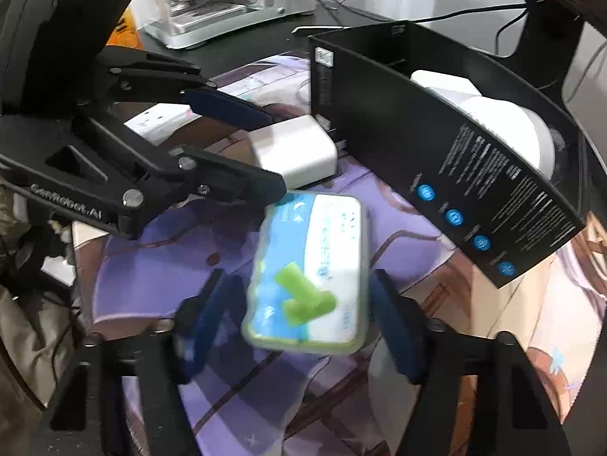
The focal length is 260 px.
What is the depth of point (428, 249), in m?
0.132
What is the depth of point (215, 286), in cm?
9.7
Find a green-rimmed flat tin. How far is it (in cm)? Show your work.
Position in the image: (311, 272)
Edges: (254, 267), (369, 279)
Size in pixels = √((369 − 254)² + (279 − 267)²) = 116 px
Real size ≈ 5.2 cm
Distance = focal length × real size / size in pixels = 260 × 5.2 / 116 = 11.7 cm
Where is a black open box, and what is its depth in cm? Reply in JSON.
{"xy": [456, 152], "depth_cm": 10.0}
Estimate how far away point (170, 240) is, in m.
0.141
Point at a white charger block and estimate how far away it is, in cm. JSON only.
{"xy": [297, 151], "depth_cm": 14.1}
